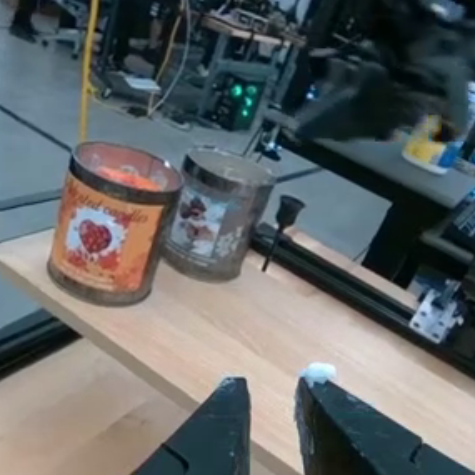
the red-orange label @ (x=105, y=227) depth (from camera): 13.4 inches
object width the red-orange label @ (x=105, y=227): 2.5 inches
